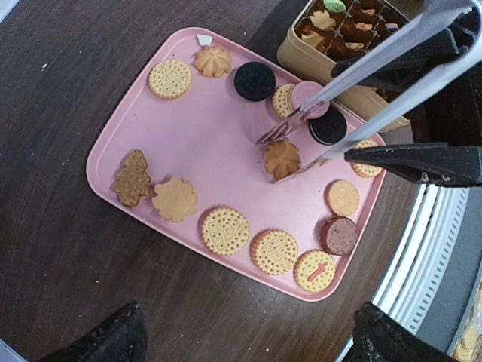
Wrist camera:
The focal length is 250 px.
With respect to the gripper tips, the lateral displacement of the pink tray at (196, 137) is 0.06m to the left.
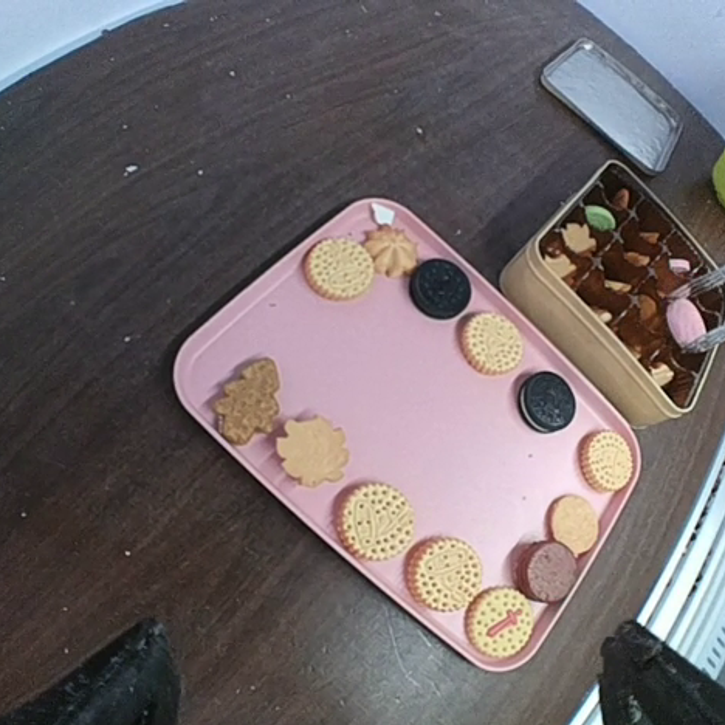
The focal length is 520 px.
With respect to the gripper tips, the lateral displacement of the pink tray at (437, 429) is 0.03m to the right.
